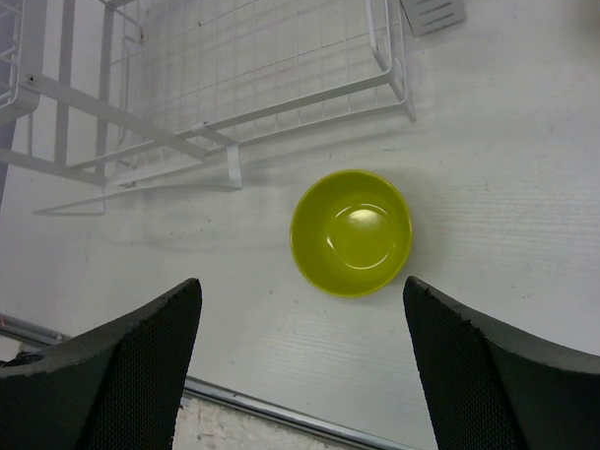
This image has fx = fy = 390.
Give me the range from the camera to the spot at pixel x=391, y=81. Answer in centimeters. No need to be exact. The camera is 29 centimeters from the spot at pixel x=391, y=81.
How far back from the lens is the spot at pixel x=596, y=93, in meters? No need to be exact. It's about 0.31 meters away.
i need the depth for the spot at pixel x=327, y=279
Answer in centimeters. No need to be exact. Estimated at 35 centimeters.
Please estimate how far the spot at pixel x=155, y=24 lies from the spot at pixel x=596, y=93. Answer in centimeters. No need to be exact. Close to 55 centimeters.
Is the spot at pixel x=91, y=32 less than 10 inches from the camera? No
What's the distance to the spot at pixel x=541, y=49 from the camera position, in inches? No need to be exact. About 13 inches.
